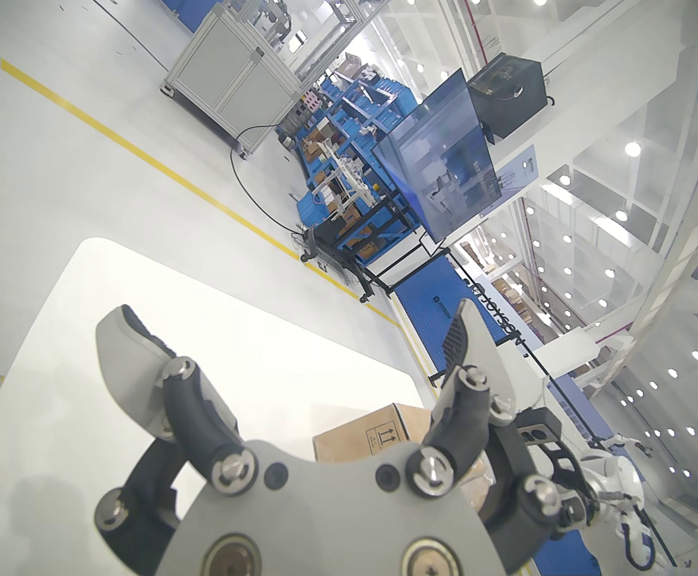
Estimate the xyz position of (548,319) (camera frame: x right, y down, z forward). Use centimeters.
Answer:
(465.8, 58.9, 546.9)

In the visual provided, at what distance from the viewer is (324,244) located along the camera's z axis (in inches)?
107.17

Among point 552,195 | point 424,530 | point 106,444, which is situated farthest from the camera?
point 552,195

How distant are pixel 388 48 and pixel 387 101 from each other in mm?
2414

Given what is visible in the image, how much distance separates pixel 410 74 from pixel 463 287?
4.500 m

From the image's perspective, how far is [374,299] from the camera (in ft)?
11.399

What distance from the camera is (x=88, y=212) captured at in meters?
1.043

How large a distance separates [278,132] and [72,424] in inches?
217.37

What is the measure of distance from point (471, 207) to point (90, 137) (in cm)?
302.9

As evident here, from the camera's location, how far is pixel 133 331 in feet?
0.271

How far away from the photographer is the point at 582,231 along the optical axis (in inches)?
168.85

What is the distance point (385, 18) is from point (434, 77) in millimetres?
1492

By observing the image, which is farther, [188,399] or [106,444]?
[106,444]

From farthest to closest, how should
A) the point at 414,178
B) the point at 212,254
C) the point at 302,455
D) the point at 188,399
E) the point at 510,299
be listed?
the point at 510,299, the point at 414,178, the point at 212,254, the point at 302,455, the point at 188,399

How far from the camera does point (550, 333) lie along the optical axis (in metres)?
5.386

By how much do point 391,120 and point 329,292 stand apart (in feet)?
9.029

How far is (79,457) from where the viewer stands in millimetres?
200

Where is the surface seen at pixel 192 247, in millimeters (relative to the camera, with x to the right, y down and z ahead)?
(-780, -247, 1424)

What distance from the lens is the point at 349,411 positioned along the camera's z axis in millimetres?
551

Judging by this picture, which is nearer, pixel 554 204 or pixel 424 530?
pixel 424 530

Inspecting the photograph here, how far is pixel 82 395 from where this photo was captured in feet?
0.750

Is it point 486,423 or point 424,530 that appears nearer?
point 424,530

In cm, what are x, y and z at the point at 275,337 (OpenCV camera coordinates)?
(-11.2, 8.8, 50.7)
